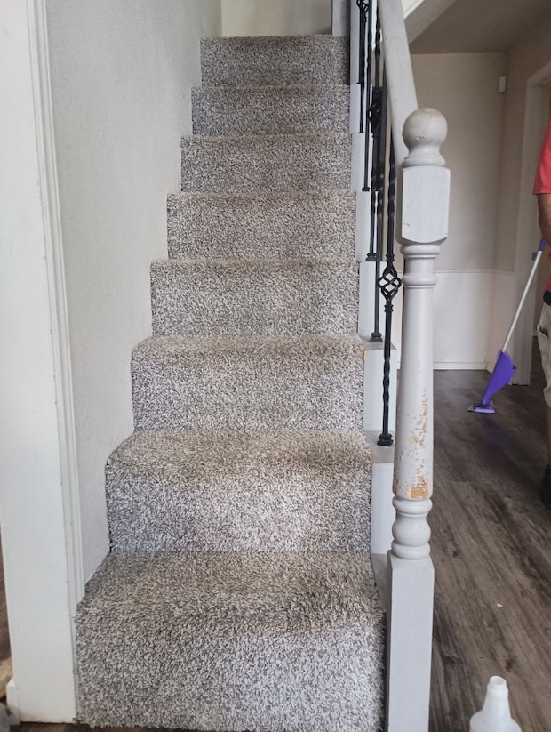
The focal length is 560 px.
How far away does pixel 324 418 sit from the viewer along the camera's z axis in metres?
1.42

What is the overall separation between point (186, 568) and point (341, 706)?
383mm

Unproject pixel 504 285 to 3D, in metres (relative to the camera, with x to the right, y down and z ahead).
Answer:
(1.70, -0.59, 4.19)

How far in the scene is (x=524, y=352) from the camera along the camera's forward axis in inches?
154

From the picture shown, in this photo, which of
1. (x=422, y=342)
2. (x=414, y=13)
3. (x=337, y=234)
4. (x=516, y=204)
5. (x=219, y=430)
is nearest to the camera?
(x=422, y=342)

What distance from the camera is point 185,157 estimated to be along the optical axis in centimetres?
202

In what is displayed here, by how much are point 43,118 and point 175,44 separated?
128cm

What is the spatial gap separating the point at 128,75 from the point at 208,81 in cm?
125

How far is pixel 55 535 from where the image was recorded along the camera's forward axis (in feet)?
3.23

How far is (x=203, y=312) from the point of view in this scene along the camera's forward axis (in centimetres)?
163

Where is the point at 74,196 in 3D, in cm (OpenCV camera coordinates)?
(-37, -31, 104)

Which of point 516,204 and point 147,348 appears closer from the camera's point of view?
point 147,348

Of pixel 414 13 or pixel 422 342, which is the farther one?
pixel 414 13

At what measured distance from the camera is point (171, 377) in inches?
54.4

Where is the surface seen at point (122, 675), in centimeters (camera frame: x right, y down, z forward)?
(-28, 56, 102)

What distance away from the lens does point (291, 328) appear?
64.1 inches

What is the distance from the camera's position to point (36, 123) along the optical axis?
2.93ft

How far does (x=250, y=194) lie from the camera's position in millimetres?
1911

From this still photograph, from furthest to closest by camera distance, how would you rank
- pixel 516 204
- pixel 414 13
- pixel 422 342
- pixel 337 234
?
pixel 516 204, pixel 414 13, pixel 337 234, pixel 422 342

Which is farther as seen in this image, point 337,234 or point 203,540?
point 337,234

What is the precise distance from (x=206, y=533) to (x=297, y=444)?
287 millimetres

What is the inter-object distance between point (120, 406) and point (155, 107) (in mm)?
926

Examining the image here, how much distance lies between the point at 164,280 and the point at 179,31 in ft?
3.43
